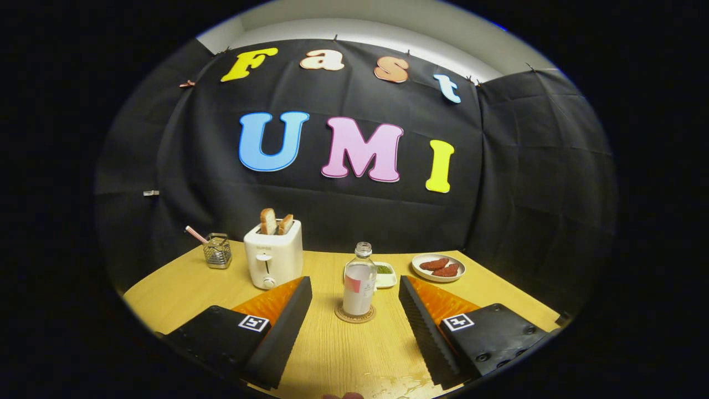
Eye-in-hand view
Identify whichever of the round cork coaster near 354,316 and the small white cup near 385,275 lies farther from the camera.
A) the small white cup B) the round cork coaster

A

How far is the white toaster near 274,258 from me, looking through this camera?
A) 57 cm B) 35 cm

B

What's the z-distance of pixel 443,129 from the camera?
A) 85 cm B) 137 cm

A

